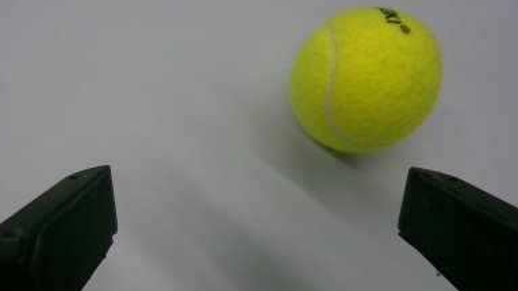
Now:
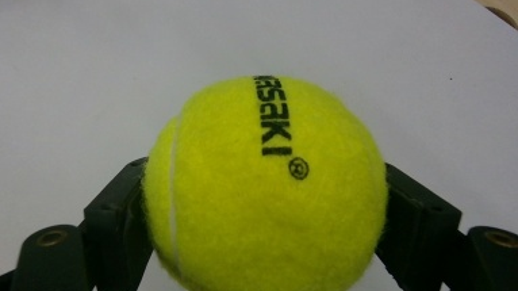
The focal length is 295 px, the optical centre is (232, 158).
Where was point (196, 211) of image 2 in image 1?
moved
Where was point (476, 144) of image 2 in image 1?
[428, 14]
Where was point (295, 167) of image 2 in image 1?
moved
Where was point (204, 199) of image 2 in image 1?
moved
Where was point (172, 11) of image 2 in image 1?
out of view
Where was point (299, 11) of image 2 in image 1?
out of view
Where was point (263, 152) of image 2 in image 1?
moved
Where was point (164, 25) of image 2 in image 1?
out of view
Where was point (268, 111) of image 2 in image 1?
moved
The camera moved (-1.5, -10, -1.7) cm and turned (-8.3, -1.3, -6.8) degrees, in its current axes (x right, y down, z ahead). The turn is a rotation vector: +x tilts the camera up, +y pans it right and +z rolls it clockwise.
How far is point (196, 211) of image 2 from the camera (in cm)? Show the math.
Match in image 1: it moved, so can't triangulate
Estimated depth: about 6.3 cm
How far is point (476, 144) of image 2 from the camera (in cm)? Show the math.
Match in image 1: (428, 14)
Lens distortion: small
Without the rotation = (428, 14) rotated by (8.3, 1.3, 6.8) degrees = (475, -18)
Shift in y = -18 - 144 = -162 px
Pixels from centre = -18 - 158 = -176 px
Depth = (focal length * move down - pixels from centre * move ahead) / shift = (295 * (-10) - (-176) * (-1.7)) / (-162) = (-2950 - 299.2) / (-162) = -3249.2 / (-162) = 20.1 cm
